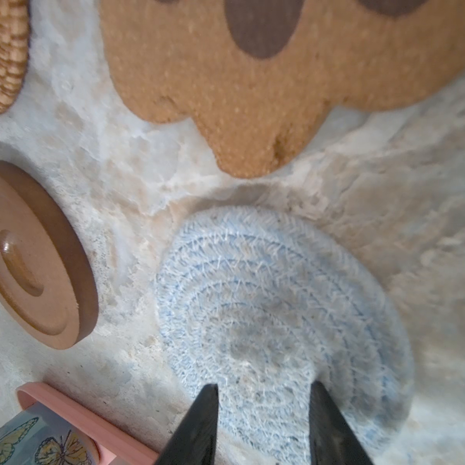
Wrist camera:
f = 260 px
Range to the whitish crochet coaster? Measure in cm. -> Roughly 9.0 cm
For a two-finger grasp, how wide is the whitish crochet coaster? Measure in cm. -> Roughly 10.0 cm
